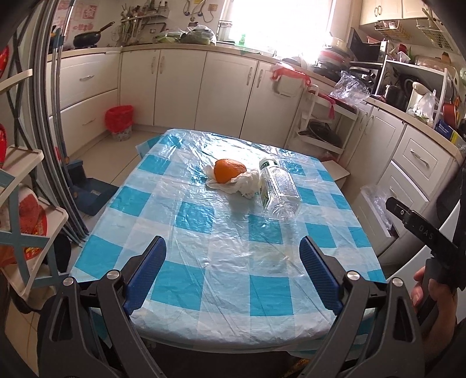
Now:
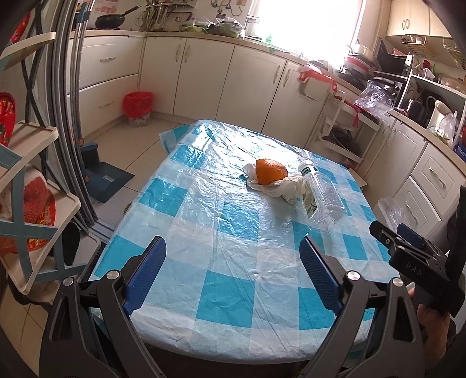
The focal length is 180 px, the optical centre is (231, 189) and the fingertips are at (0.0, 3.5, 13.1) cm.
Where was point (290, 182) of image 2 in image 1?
[243, 177]
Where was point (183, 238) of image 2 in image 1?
[144, 234]
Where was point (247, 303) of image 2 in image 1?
[196, 288]
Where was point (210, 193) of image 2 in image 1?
[170, 195]
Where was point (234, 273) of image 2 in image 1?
[186, 262]
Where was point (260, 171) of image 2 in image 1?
[218, 171]
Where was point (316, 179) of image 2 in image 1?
[270, 172]
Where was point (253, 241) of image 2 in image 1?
[206, 233]
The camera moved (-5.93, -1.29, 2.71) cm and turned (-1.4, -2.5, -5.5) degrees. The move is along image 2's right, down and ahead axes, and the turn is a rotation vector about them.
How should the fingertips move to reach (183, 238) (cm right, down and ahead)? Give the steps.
Same point in image 1: (144, 234)
Lens distortion: too large to triangulate
Depth ≈ 20.1 cm
Right of the camera ≈ -5.6 cm
Down from the camera ≈ 5.8 cm
Offset = (right, down, depth) − fingertips = (-5.6, 5.8, 20.1) − (0.0, 3.5, 13.1) = (-5.6, 2.3, 7.0) cm
Between the fingers? no
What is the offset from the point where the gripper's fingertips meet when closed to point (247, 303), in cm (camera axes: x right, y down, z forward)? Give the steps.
Same point in image 1: (196, 288)
Lens distortion: too large to triangulate
Depth ≈ 15.9 cm
Right of the camera ≈ 1.7 cm
Down from the camera ≈ 12.0 cm
Offset = (right, down, depth) − fingertips = (1.7, 12.0, 15.9) − (0.0, 3.5, 13.1) = (1.7, 8.5, 2.8) cm
Between the fingers? no
